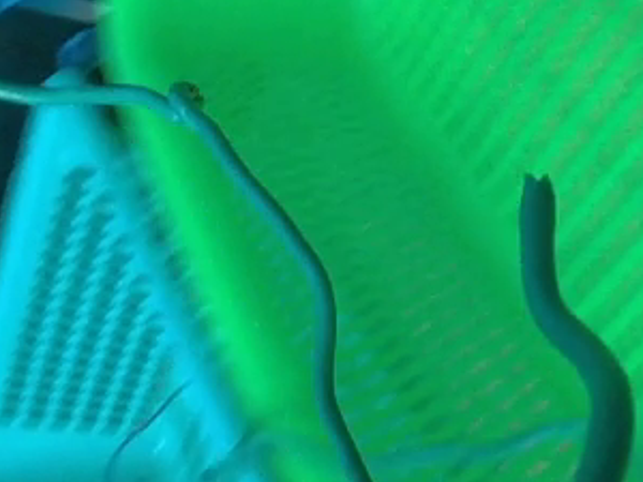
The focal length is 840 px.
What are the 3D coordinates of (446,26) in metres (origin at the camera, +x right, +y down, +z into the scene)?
(0.046, -0.078, 0.311)

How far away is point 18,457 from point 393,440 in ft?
1.011

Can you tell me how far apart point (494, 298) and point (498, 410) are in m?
0.044

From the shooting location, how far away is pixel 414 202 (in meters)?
0.293

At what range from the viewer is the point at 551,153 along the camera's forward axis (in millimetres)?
268

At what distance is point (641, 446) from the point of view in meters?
0.234

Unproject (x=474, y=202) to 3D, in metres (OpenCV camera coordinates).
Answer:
(0.054, -0.013, 0.293)

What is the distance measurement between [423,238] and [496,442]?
0.257 feet

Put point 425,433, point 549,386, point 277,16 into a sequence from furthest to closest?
point 277,16 > point 549,386 > point 425,433

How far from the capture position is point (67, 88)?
32.9 centimetres

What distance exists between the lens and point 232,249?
252 mm

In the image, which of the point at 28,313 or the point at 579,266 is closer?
the point at 579,266

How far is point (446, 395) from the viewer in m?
0.239

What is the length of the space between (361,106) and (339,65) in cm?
2.3

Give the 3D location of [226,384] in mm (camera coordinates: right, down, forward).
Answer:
(-26, 39, 231)

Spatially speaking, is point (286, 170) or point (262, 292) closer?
point (262, 292)

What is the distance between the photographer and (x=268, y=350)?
0.756 feet

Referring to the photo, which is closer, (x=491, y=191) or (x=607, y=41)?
(x=607, y=41)

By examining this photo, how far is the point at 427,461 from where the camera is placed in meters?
0.222

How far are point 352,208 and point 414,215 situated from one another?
0.88 inches

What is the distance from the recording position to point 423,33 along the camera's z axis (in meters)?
0.320

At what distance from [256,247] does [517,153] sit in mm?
94

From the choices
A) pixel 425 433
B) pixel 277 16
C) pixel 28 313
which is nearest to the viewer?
pixel 425 433
